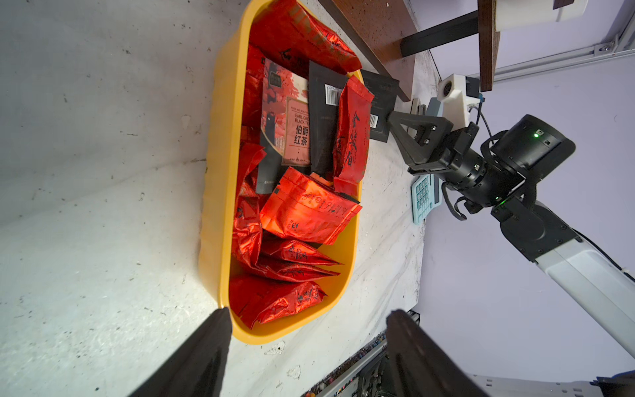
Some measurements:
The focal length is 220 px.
If the end effector should aim straight at the red foil sachet at (354, 121), what in-plane move is needed?
Answer:
4.0 centimetres right / 5.1 centimetres up
How far ahead of your fingertips is the red foil sachet at (354, 121), counting only the way the gripper faces?
Answer:
15.8 centimetres
